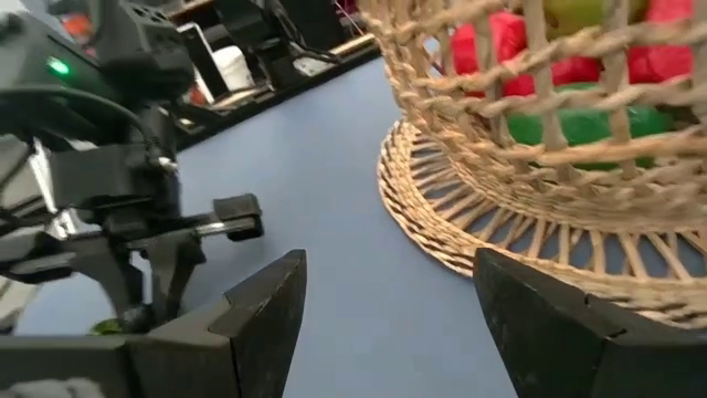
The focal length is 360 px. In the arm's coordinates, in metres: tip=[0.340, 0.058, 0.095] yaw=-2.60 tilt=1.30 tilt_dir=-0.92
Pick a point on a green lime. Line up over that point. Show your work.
Green lime: pixel (582, 121)
Going straight down, the gripper lands: below the picture
Gap right in the picture: about 0.089 m
Gap up in the picture: about 0.072 m
Picture right, in the arm's axes = (cos(yaw), sin(yaw)) = (cos(-2.60), sin(-2.60)) = (-0.857, -0.516)
Picture up, in the arm's axes = (-sin(yaw), cos(yaw)) = (0.516, -0.857)
Move = gap right * picture right + gap up * picture up = 0.089 * (-0.857, -0.516) + 0.072 * (0.516, -0.857) = (-0.039, -0.108) m
Target = tip + move = (0.340, 0.058) + (-0.039, -0.108) = (0.301, -0.050) m
Length of the move = sqrt((-0.039)^2 + (-0.108)^2) = 0.115 m
Lined up before moving (within 0.02 m)? 0.115 >= 0.02, so no
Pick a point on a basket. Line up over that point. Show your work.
Basket: pixel (634, 227)
Going straight down, the gripper lands: below the picture
Gap right in the picture: about 0.115 m
Gap up in the picture: about 0.072 m
Picture right, in the arm's axes = (cos(yaw), sin(yaw)) = (cos(-2.60), sin(-2.60)) = (-0.857, -0.516)
Picture up, in the arm's axes = (-sin(yaw), cos(yaw)) = (0.516, -0.857)
Move = gap right * picture right + gap up * picture up = 0.115 * (-0.857, -0.516) + 0.072 * (0.516, -0.857) = (-0.061, -0.121) m
Target = tip + move = (0.340, 0.058) + (-0.061, -0.121) = (0.279, -0.063) m
Length of the move = sqrt((-0.061)^2 + (-0.121)^2) = 0.136 m
Lined up before moving (within 0.02 m)? 0.136 >= 0.02, so no
